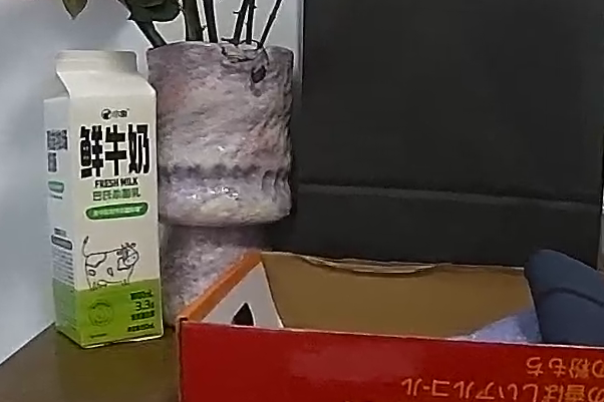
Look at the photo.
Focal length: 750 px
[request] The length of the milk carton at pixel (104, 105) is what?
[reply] 236 mm.
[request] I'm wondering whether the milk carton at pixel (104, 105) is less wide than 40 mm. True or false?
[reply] False.
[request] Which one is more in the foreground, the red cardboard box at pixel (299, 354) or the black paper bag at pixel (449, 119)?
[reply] The red cardboard box.
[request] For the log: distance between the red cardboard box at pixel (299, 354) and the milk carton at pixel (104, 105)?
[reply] 283 mm.
